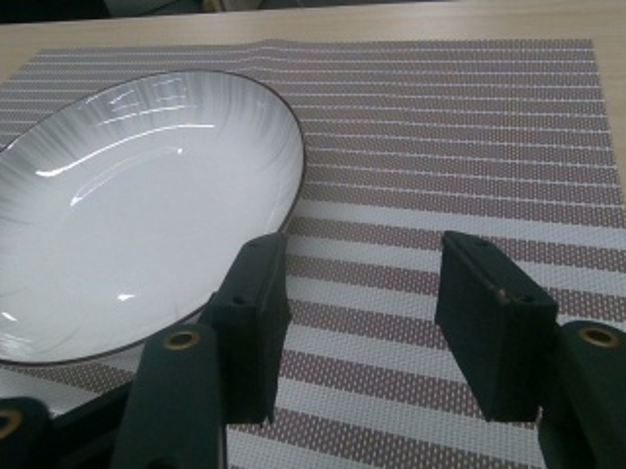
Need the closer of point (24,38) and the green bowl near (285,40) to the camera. No green bowl visible.
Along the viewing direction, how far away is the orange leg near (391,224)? Can't see any orange leg.
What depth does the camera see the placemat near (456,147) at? 9.0 inches.
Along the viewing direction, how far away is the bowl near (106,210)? 9.8 inches.
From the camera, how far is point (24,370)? 7.7 inches.
